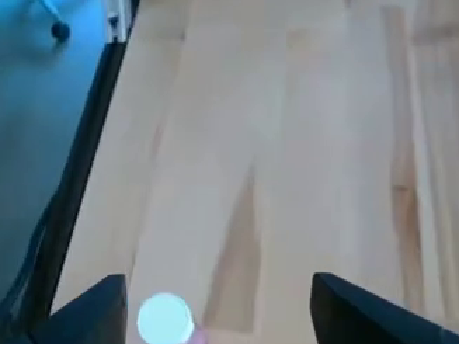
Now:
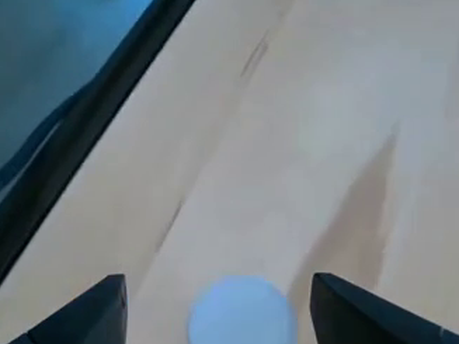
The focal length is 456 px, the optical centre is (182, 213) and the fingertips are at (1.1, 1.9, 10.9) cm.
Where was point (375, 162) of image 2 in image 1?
[243, 199]
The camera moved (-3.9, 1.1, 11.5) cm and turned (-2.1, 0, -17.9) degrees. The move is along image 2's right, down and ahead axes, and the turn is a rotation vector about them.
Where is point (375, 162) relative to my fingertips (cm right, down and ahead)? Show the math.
In image 1: (243, 199)
Lens distortion: small
With the camera's turn undone = (243, 199) rotated by (2.1, 0, 17.9) degrees = (247, 202)
Parallax in x = 247 - 375 = -128 px
Pixels from centre = 247 - 182 = 65 px
Depth = (focal length · move right - pixels from centre · move ahead) / parallax = (456 · (-3.9) - 65 · 11.5) / (-128) = (-1778.4 - 747.5) / (-128) = -2525.9 / (-128) = 19.7 cm
Right of the camera = (x - centre x) · depth / focal length = (375 - 182) · 19.7 / 456 = 8.3 cm
Down from the camera = (y - centre y) · depth / focal length = (162 - 213) · 19.7 / 456 = -2.2 cm
Offset = (right, down, depth) - fingertips = (8.3, -2.2, 19.7) - (1.1, 1.9, 10.9) = (7.2, -4.1, 8.8) cm
Would the fingertips close on that exact spot? no
